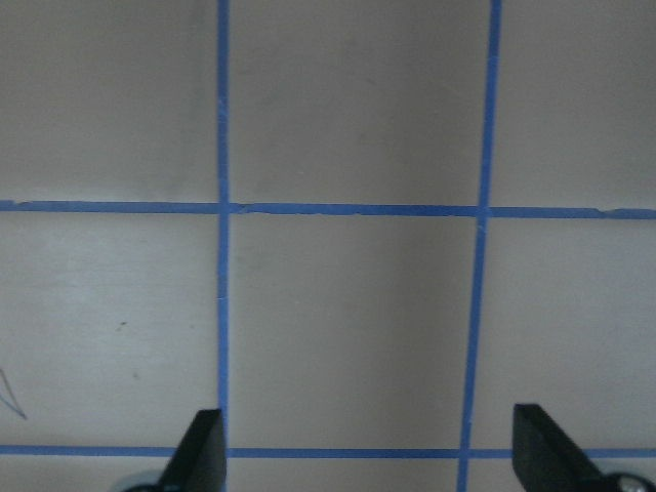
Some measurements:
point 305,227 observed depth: 43.9 cm
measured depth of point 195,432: 13.0 cm
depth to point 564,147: 43.3 cm
